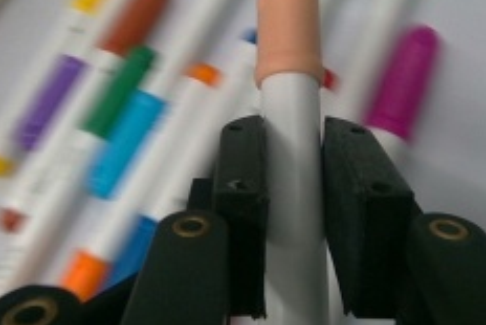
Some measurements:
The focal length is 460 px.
What gripper opening do I need for the magenta-capped marker near x=392, y=114 (centimetres)?
1.6
